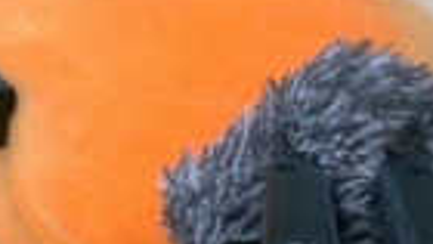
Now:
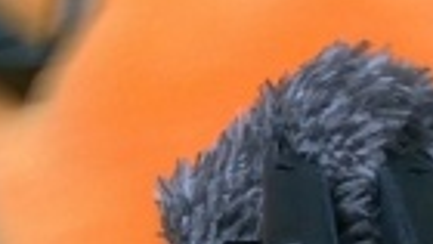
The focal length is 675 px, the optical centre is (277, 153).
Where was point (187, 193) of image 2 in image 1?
moved
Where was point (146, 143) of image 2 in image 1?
[75, 224]
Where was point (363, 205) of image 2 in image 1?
moved
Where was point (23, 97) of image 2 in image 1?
moved
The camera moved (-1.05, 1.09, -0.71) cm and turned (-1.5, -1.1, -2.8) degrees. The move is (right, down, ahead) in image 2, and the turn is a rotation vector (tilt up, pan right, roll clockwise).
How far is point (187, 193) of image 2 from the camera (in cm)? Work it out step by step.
Match in image 1: it moved, so can't triangulate
Depth: about 11.5 cm
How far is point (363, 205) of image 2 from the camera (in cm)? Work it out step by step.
Match in image 1: it moved, so can't triangulate
Depth: about 10.0 cm
